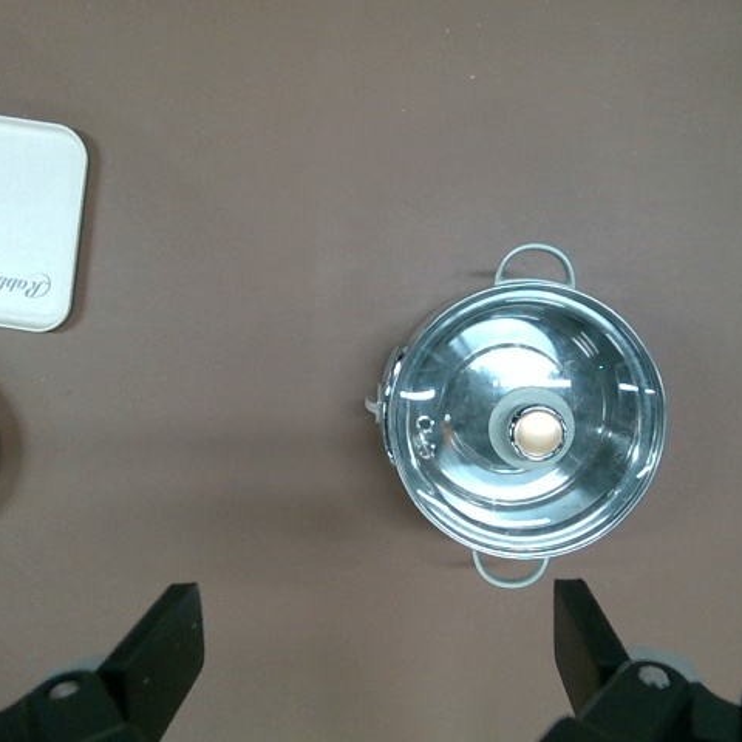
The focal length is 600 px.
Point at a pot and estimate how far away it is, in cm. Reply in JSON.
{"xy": [524, 427], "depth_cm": 47.2}
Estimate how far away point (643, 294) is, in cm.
63.8
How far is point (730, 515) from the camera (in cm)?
65.2
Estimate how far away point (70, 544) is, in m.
0.658
